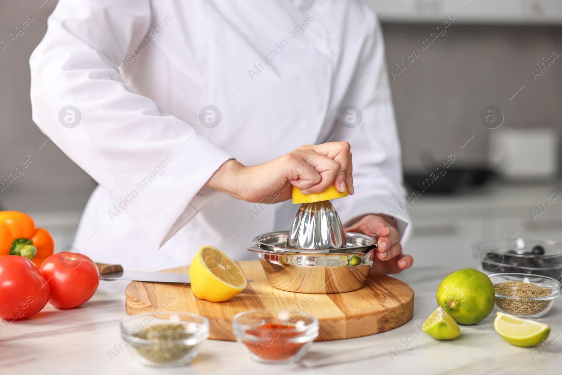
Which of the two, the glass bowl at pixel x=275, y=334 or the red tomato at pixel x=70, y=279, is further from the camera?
the red tomato
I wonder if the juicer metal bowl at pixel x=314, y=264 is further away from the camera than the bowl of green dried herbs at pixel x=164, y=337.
yes
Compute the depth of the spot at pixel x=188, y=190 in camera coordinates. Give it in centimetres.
roughly 109.7 cm
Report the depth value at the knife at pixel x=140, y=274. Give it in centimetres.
roughly 112.9 cm
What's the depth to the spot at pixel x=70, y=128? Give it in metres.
roughly 1.119 m
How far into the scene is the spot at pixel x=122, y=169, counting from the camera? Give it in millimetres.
roughly 1129 mm
